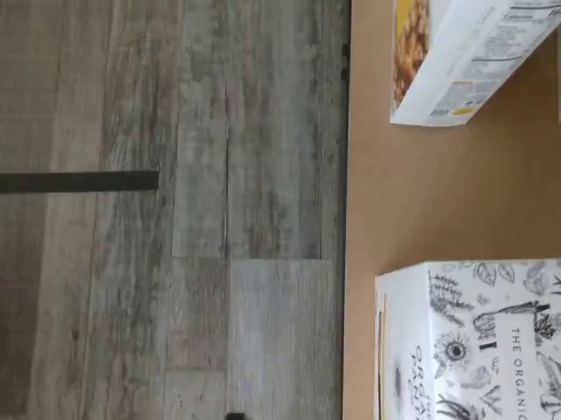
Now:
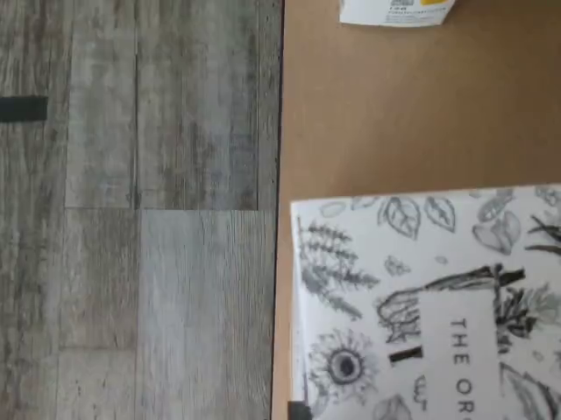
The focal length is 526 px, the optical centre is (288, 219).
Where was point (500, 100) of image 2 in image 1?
[511, 180]
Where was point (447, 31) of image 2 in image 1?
[470, 129]
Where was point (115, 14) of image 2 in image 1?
[210, 108]
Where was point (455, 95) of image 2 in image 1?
[478, 176]
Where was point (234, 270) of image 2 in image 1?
[303, 307]
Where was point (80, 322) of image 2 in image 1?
[182, 348]
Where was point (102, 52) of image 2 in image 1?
[201, 137]
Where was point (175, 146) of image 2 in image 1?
[256, 209]
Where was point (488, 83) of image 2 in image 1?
[502, 167]
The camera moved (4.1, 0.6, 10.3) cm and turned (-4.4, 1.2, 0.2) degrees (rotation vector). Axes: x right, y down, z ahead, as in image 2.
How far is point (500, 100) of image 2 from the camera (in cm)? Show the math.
In image 1: (511, 180)
Lens distortion: small
Without the rotation = (511, 180) rotated by (4.4, -1.2, -0.2) degrees = (500, 139)
Parallax in y = 139 − 100 = 39 px
Pixels from centre = 139 − 219 = -80 px
Depth = (focal length × move down − pixels from centre × move ahead) ÷ parallax = (526 × 0.6 − (-80) × 10.3) ÷ 39 = (315.6 − (-824)) ÷ 39 = 1139.6 ÷ 39 = 29.2 cm
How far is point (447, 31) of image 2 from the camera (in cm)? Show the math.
In image 1: (470, 129)
Lens distortion: small
Without the rotation = (470, 129) rotated by (4.4, -1.2, -0.2) degrees = (460, 87)
Parallax in y = 87 − 31 = 56 px
Pixels from centre = 87 − 219 = -132 px
Depth = (focal length × move down − pixels from centre × move ahead) ÷ parallax = (526 × 0.6 − (-132) × 10.3) ÷ 56 = (315.6 − (-1359.6)) ÷ 56 = 1675.2 ÷ 56 = 29.9 cm
